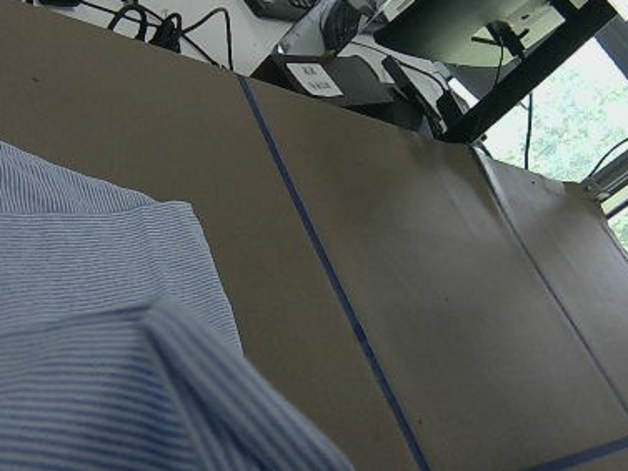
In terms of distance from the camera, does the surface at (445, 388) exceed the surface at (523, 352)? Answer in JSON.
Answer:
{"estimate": false}
